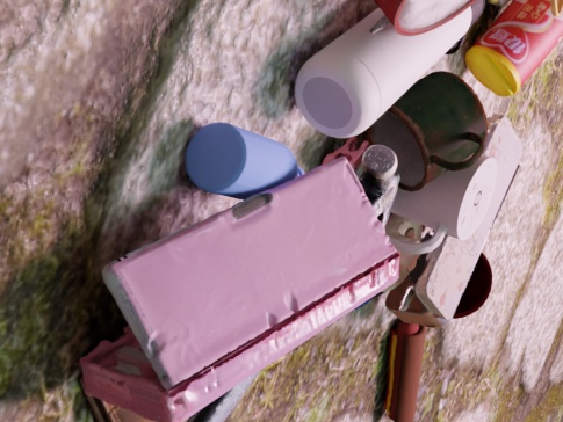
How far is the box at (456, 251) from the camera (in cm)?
110.7
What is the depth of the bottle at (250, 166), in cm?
76.2
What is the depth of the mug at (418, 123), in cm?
93.0
